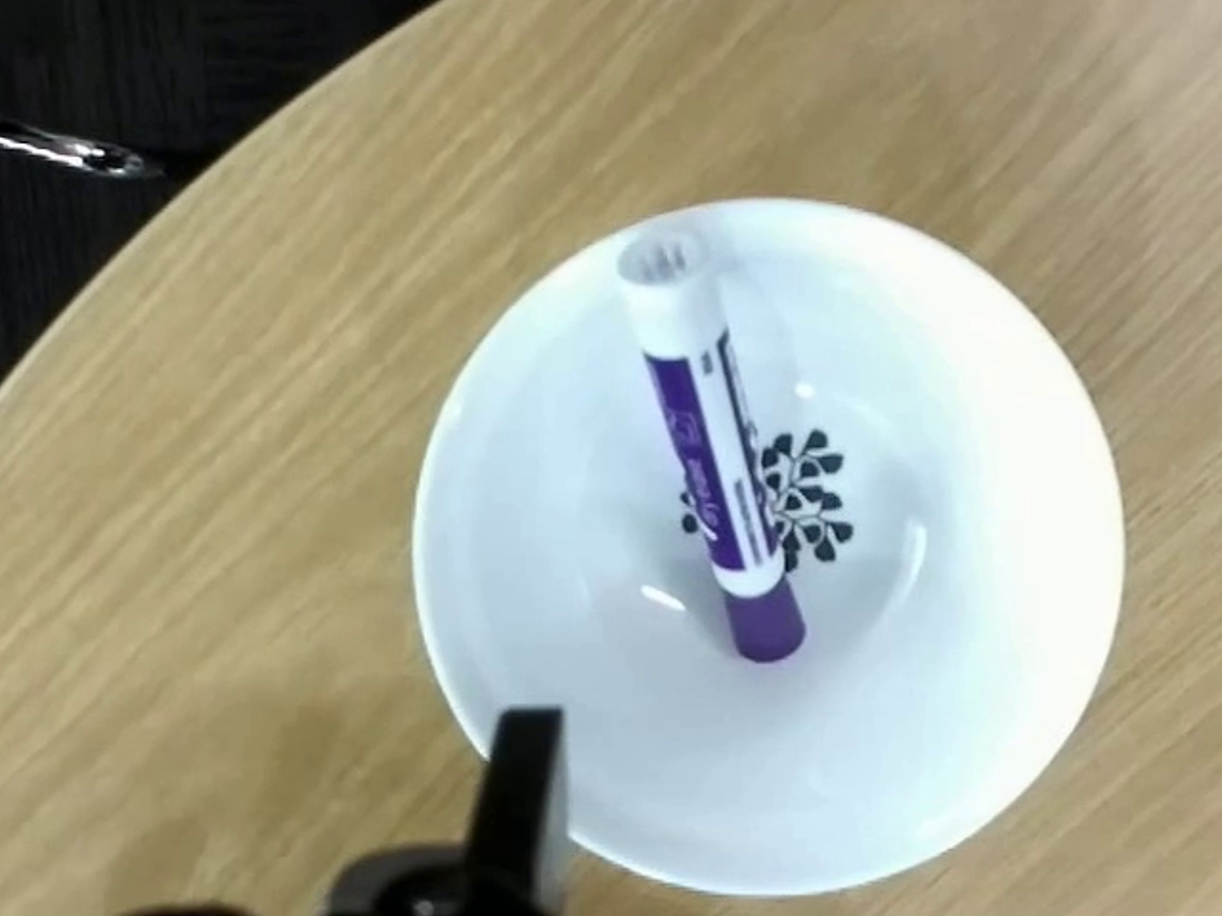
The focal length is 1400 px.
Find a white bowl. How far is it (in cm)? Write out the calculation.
Location: (1025, 519)
Edges: (509, 310), (1034, 781)
Size in the image = √((1034 - 509)² + (781 - 310)²) = 705 px
True size ≈ 14.7 cm
Depth = focal length × true size / size in the image = 1400 × 14.7 / 705 = 29.2 cm
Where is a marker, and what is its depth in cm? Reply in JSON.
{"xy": [720, 461], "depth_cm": 29.2}
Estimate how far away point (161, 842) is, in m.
0.388
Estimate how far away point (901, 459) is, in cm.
33.9
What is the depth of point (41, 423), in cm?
35.6
